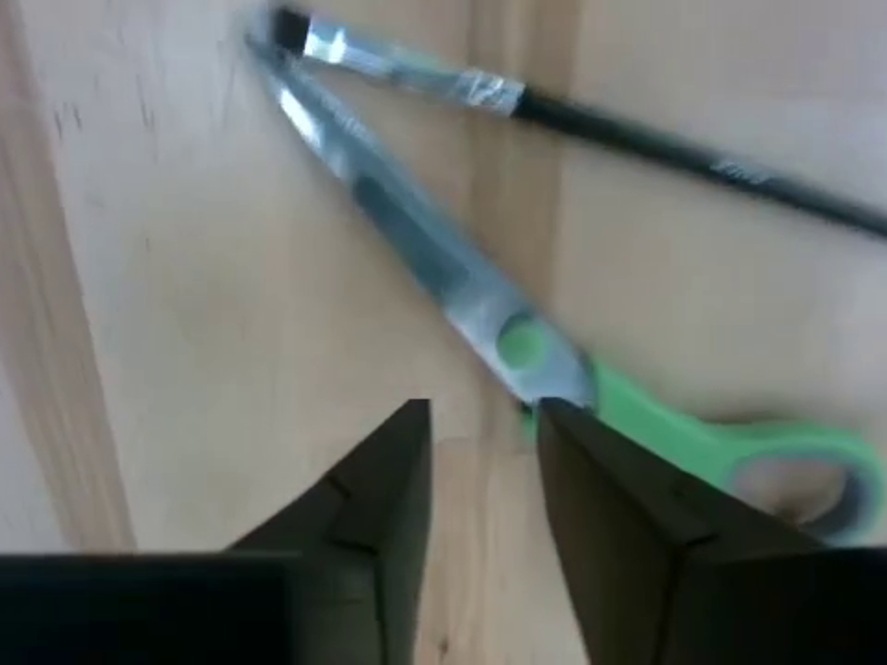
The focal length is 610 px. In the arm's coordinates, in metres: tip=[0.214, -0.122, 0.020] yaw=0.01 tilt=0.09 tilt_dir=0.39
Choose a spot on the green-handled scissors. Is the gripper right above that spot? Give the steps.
Green-handled scissors: at (523, 348)
Spot straight below the gripper: (476, 364)
Error right in the image ≈ 0.010 m
Error up in the image ≈ 0.005 m
Image right, in the arm's axes = (cos(yaw), sin(yaw)) = (cos(0.01), sin(0.01)) = (1.000, 0.010)
Image up, in the arm's axes = (-sin(yaw), cos(yaw)) = (-0.010, 1.000)
Move = error right × image right + error up × image up = 0.010 × (1.000, 0.010) + 0.005 × (-0.010, 1.000) = (0.010, 0.005) m
Target = tip + move = (0.214, -0.122) + (0.010, 0.005) = (0.224, -0.117) m
Length of the move = √(0.010² + 0.005²) = 0.011 m
Lined up (within 0.02 m)? 0.011 < 0.02, so yes
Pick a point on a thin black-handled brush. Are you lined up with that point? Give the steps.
Thin black-handled brush: at (322, 39)
Spot straight below the gripper: (476, 364)
Error right in the image ≈ -0.030 m
Error up in the image ≈ 0.067 m
Image right, in the arm's axes = (cos(yaw), sin(yaw)) = (cos(0.01), sin(0.01)) = (1.000, 0.010)
Image up, in the arm's axes = (-sin(yaw), cos(yaw)) = (-0.010, 1.000)
Move = error right × image right + error up × image up = -0.030 × (1.000, 0.010) + 0.067 × (-0.010, 1.000) = (-0.031, 0.067) m
Target = tip + move = (0.214, -0.122) + (-0.031, 0.067) = (0.183, -0.055) m
Length of the move = √((-0.031)² + 0.067²) = 0.074 m
Lined up (within 0.02 m)? 0.074 ≥ 0.02, so no
